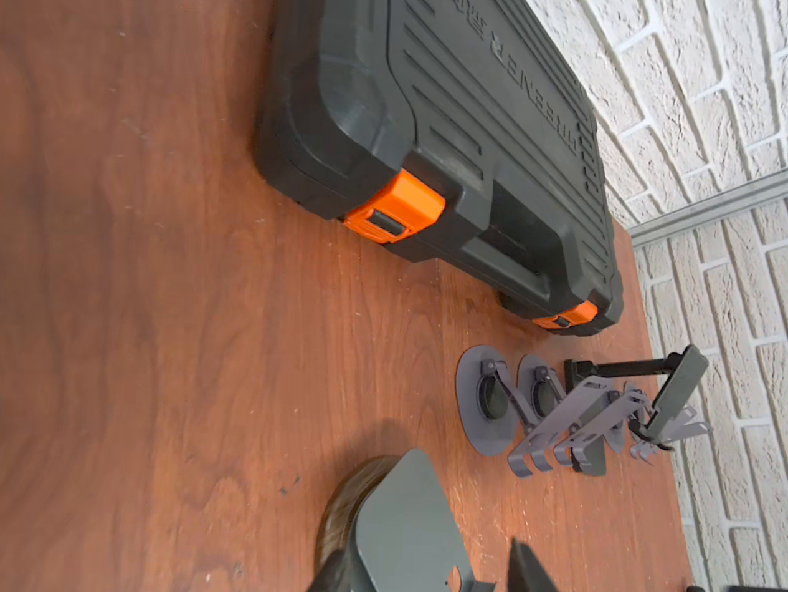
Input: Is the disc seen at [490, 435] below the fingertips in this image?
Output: no
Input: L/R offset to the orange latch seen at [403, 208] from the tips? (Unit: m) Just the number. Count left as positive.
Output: +0.017
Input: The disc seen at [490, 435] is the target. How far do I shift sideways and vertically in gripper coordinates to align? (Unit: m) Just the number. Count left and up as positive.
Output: -0.046, -0.141
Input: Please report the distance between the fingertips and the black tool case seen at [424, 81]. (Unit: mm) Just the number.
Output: 223
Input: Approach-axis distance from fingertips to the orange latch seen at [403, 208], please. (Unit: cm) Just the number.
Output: 17.6
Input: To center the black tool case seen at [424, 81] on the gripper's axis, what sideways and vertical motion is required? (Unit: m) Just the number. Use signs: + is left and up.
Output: +0.005, +0.094
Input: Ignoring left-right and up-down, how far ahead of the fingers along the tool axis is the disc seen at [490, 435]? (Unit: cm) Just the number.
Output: 20.0
